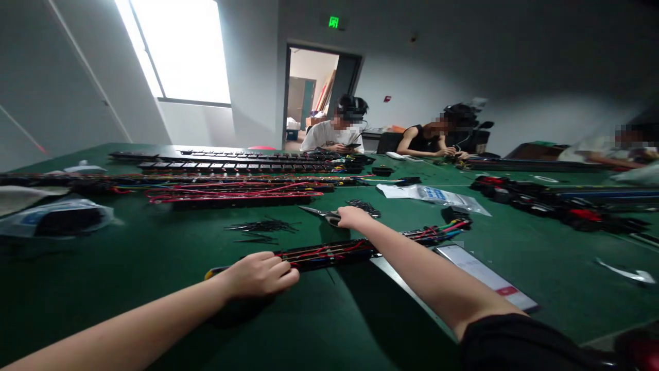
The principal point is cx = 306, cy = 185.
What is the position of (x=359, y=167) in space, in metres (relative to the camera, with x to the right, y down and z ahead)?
(0.298, -0.132, 0.923)

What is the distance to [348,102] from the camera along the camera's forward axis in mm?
1087

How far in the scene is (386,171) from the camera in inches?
36.44

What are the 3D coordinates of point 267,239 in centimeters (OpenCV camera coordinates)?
(-9.6, 18.0, 40.9)

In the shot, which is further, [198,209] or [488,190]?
[488,190]

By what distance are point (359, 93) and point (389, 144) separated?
1863mm

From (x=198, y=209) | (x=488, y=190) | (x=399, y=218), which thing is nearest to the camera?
(x=198, y=209)

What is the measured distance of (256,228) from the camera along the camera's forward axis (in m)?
0.443

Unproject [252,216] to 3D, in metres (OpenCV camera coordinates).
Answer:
(-0.158, 0.127, 0.491)

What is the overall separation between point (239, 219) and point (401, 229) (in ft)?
1.585

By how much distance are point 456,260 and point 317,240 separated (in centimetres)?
32.6

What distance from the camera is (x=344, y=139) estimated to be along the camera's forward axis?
4.629 feet

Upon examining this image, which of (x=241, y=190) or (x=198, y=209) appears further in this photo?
(x=241, y=190)

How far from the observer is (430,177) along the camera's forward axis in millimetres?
942

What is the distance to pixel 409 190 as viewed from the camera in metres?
0.737

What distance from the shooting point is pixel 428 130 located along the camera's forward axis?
1.523 metres

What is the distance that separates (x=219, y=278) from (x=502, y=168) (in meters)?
2.164

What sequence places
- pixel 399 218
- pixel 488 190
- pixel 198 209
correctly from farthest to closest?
pixel 488 190
pixel 399 218
pixel 198 209

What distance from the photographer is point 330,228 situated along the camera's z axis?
0.461 m

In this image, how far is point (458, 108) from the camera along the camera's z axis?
1.204 meters

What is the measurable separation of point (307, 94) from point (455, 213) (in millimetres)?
7688

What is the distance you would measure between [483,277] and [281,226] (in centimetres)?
46.2
